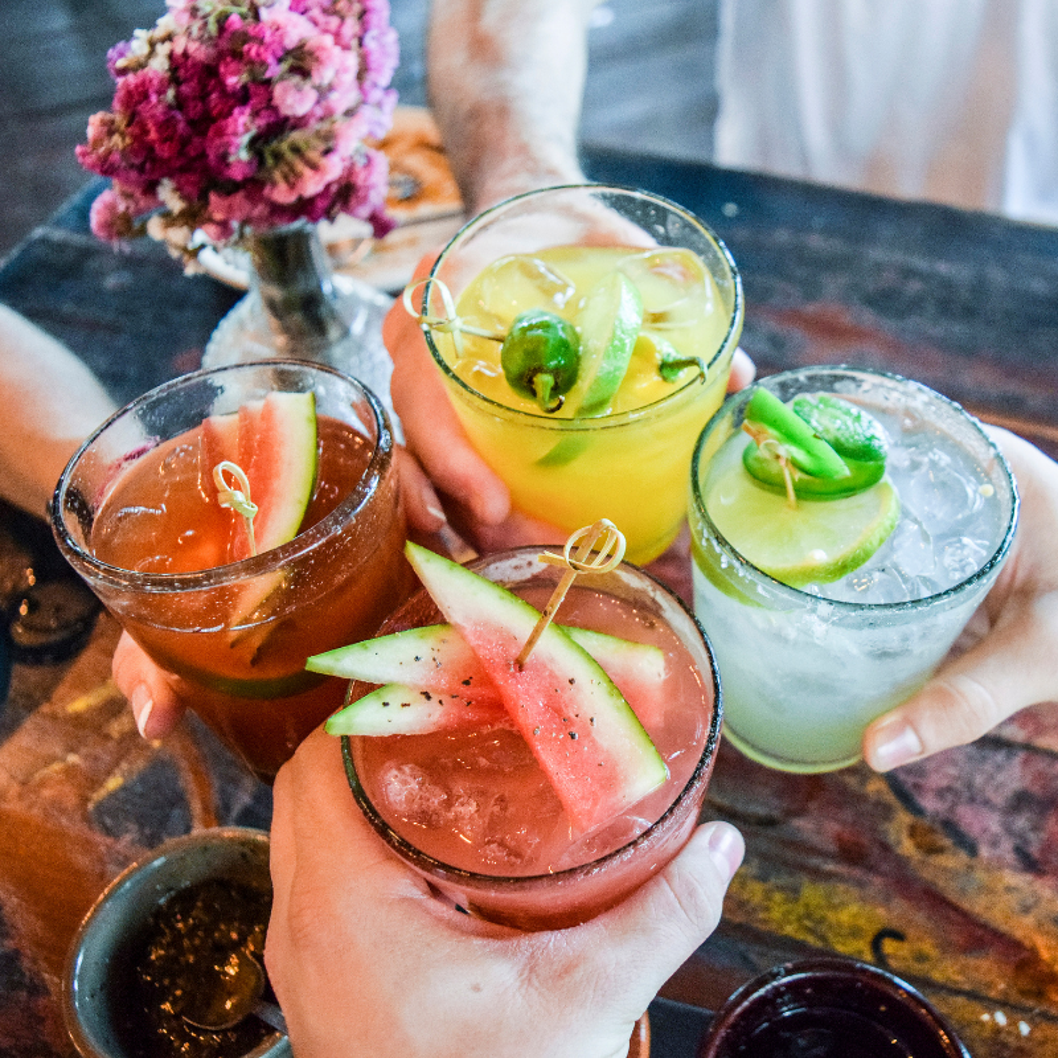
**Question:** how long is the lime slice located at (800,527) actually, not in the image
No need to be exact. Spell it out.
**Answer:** Five centimetres

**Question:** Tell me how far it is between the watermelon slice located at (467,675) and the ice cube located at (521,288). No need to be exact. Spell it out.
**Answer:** Fourteen centimetres

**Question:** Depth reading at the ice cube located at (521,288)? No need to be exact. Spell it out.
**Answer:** Forty-one centimetres

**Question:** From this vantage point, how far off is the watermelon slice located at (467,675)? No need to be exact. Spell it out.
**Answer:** Thirty-two centimetres

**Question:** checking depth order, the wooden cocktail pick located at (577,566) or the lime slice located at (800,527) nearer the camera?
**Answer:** The wooden cocktail pick

